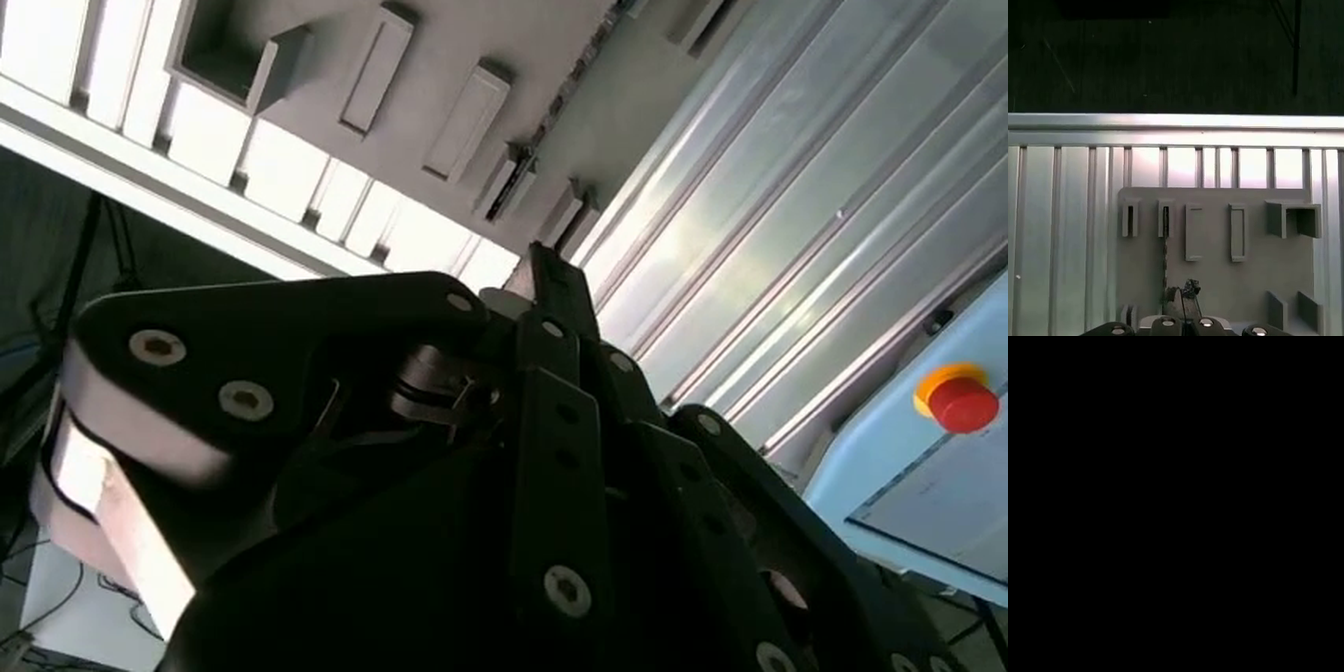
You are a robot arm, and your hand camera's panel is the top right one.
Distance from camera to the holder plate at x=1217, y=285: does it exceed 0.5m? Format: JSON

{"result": false}

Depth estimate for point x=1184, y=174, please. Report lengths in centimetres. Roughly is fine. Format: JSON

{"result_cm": 33}

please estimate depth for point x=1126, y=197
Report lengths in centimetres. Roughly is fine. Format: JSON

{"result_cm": 32}

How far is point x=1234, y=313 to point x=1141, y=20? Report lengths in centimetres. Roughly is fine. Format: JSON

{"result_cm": 118}

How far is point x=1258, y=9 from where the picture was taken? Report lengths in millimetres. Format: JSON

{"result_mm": 1234}

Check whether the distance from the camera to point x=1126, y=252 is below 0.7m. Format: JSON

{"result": true}

